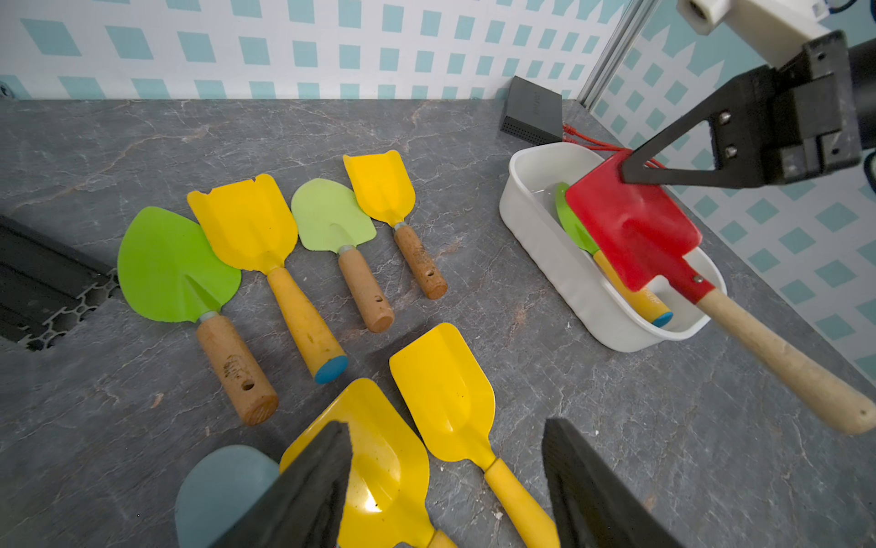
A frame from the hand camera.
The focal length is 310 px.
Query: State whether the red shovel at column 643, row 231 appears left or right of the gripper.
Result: right
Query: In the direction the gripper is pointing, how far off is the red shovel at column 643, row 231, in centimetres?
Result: roughly 16.4 centimetres
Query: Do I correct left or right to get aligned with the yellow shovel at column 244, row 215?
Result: left
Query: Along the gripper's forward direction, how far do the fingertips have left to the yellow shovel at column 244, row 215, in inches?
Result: roughly 8.2 inches
